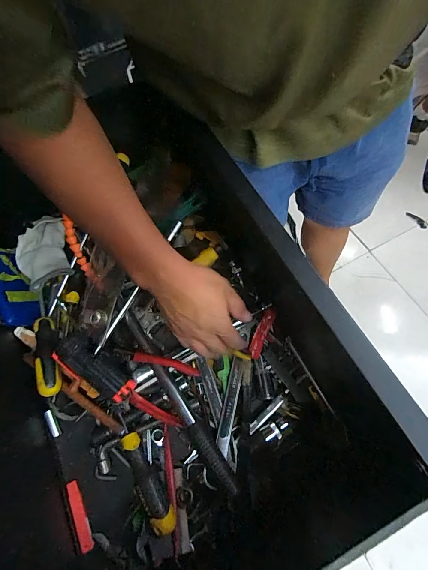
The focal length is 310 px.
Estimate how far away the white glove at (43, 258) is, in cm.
50.8
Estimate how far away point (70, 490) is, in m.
0.416
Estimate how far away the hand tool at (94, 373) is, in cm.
42.6
